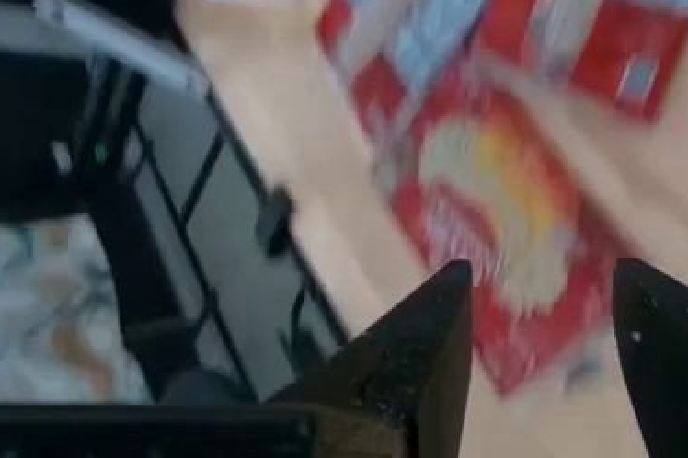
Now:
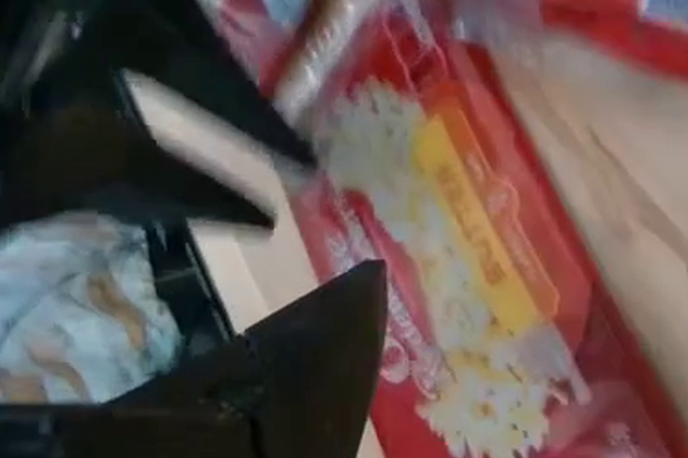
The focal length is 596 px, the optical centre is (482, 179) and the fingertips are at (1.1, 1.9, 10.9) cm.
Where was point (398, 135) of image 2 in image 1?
[472, 144]
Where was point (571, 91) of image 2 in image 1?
[582, 116]
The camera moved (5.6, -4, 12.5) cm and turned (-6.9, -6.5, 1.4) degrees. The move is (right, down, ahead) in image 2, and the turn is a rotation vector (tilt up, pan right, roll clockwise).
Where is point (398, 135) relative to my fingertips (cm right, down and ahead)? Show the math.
Same point in image 1: (472, 144)
Lens distortion: small
Without the rotation = (472, 144) rotated by (6.9, 6.5, -1.4) degrees = (538, 70)
Parallax in x = 538 - 398 = 140 px
Pixels from centre = 538 - 482 = 56 px
Depth = (focal length * move right - pixels from centre * move ahead) / parallax = (596 * 5.6 - 56 * 12.5) / 140 = (3337.6 - 700) / 140 = 2637.6 / 140 = 18.8 cm
Right of the camera = (x - centre x) * depth / focal length = (398 - 482) * 18.8 / 596 = -2.6 cm
Down from the camera = (y - centre y) * depth / focal length = (135 - 179) * 18.8 / 596 = -1.4 cm
From the fingertips = (right, down, depth) - fingertips = (-2.6, -1.4, 18.8) - (1.1, 1.9, 10.9) = (-3.7, -3.3, 7.9) cm
Between the fingers? no
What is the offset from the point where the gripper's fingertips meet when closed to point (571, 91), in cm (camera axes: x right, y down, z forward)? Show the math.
Same point in image 1: (582, 116)
Lens distortion: small
Without the rotation = (582, 116) rotated by (6.9, 6.5, -1.4) degrees = (654, 36)
Parallax in x = 654 - 571 = 83 px
Pixels from centre = 654 - 482 = 172 px
Depth = (focal length * move right - pixels from centre * move ahead) / parallax = (596 * 5.6 - 172 * 12.5) / 83 = (3337.6 - 2150) / 83 = 1187.6 / 83 = 14.3 cm
Right of the camera = (x - centre x) * depth / focal length = (571 - 482) * 14.3 / 596 = 2.1 cm
Down from the camera = (y - centre y) * depth / focal length = (91 - 179) * 14.3 / 596 = -2.1 cm
From the fingertips = (right, down, depth) - fingertips = (2.1, -2.1, 14.3) - (1.1, 1.9, 10.9) = (1.0, -4.0, 3.4) cm
Between the fingers? no
